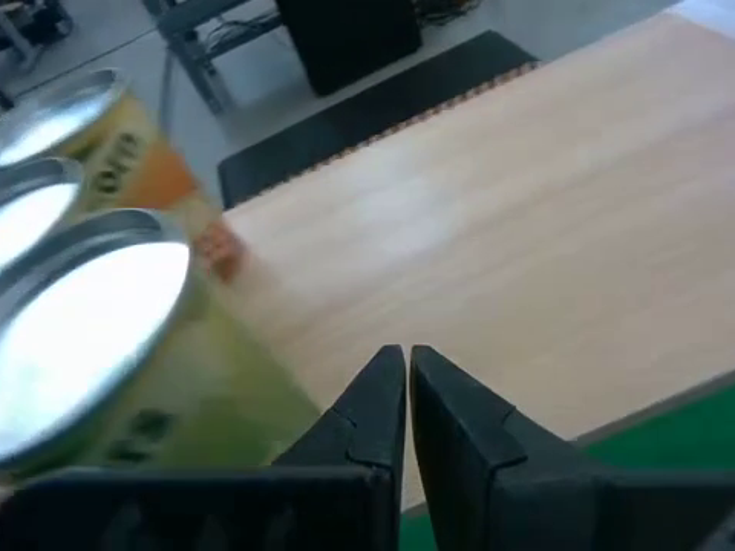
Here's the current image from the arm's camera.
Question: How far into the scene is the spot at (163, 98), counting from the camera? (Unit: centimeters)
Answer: 299.4cm

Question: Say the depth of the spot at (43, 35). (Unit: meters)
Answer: 4.622m

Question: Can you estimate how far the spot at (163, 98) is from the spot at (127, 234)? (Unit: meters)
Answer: 3.278m

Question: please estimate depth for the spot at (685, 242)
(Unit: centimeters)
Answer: 18.7cm

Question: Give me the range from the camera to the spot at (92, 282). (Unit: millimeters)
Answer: 120mm

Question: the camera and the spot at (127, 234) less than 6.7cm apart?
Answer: no

